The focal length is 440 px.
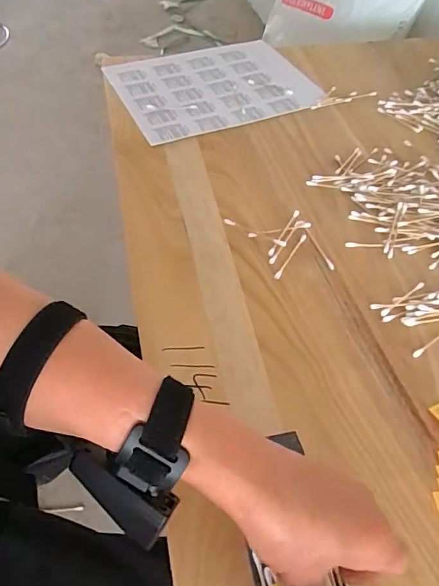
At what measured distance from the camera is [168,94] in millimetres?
632

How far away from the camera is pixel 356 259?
478 millimetres

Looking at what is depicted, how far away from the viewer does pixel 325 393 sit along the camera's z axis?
38.7 cm

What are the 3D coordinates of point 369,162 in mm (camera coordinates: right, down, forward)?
(186, -167, 557)

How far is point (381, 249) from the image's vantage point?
0.486m

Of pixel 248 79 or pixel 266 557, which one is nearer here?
pixel 266 557

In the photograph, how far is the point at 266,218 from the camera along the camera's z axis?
493 mm

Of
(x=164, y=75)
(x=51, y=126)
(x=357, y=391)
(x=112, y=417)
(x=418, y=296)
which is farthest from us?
(x=51, y=126)

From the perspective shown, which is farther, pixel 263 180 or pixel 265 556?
pixel 263 180

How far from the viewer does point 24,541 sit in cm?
32.6

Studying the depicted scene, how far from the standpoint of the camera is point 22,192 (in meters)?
1.089

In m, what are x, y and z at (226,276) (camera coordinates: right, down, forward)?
(0.005, -0.020, 0.454)

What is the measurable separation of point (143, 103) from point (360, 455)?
1.712 feet

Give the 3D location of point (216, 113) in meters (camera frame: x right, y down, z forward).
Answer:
(-0.006, -0.257, 0.608)

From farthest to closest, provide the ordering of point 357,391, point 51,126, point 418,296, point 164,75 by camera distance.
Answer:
point 51,126, point 164,75, point 418,296, point 357,391

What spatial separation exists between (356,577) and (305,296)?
230 mm

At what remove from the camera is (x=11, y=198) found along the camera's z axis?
1.068 m

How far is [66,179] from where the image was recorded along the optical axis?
118.2 centimetres

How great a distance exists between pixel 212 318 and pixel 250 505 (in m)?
0.196

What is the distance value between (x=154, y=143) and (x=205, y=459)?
43.8 cm

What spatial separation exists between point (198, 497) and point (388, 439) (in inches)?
6.27

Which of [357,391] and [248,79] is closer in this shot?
[357,391]

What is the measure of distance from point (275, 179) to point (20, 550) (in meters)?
0.446
